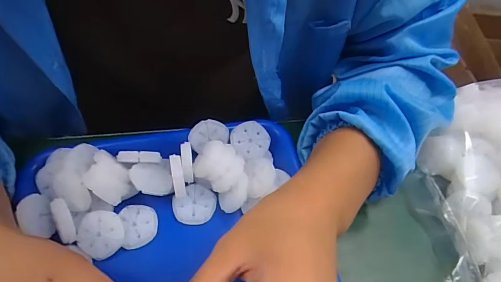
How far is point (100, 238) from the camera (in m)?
0.295
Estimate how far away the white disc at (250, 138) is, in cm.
34.9
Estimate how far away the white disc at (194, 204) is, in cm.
32.4
